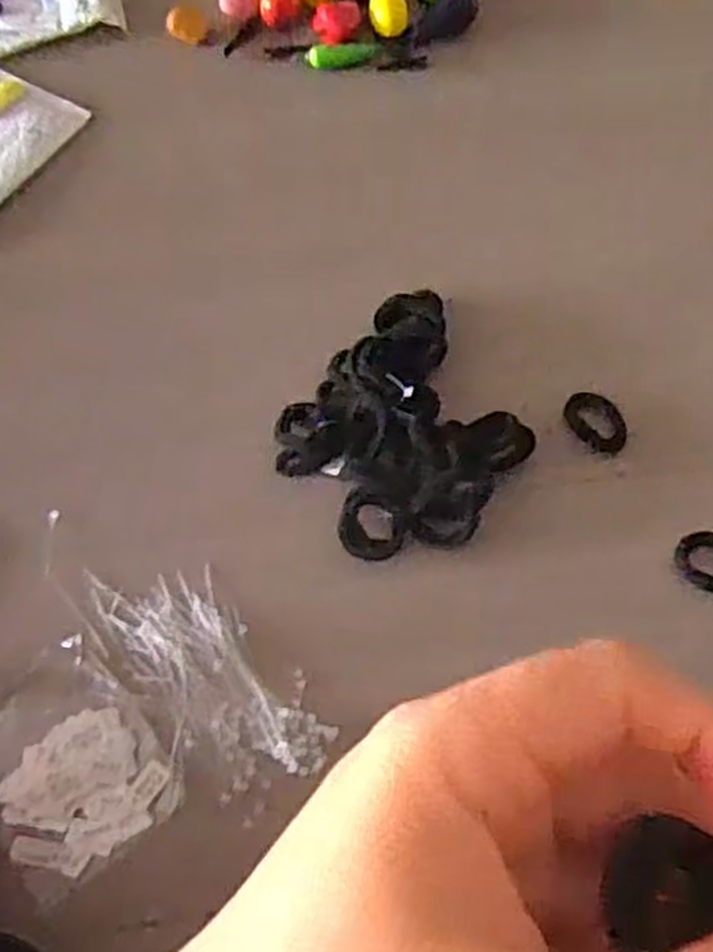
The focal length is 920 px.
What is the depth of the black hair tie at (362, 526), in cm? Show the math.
Endpoints: (371, 492), (371, 563)
True size ≈ 4.0 cm
Apparent size = 563 - 492 = 71 px
Distance from the camera = focal length × true size / apparent size = 920 × 4.0 / 71 = 51.8 cm
